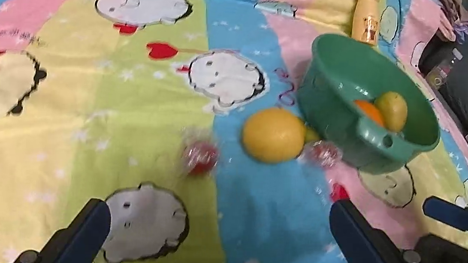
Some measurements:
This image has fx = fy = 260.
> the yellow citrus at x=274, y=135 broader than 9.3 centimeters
no
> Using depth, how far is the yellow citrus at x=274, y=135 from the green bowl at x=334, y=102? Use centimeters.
7.7 centimeters
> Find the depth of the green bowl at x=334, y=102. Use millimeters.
246 millimeters
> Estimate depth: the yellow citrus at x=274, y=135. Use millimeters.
224 millimeters
